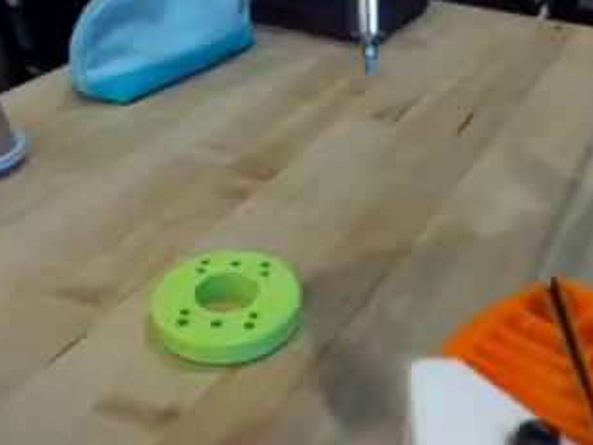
the blue pouch seen at column 159, row 26 camera distance: 720mm
camera range to pixel column 254, row 182: 568mm
distance from camera to pixel column 536, row 80: 729mm
camera proximity pixel column 279, row 227 vs pixel column 4, row 43: pixel column 279, row 227
pixel column 375, row 260 observed depth: 478mm
lens-to-pixel column 163, row 312 distance: 413mm
pixel column 375, row 260–the blue pouch seen at column 159, row 26 distance: 372mm
pixel column 439, row 335 depth estimate: 412mm
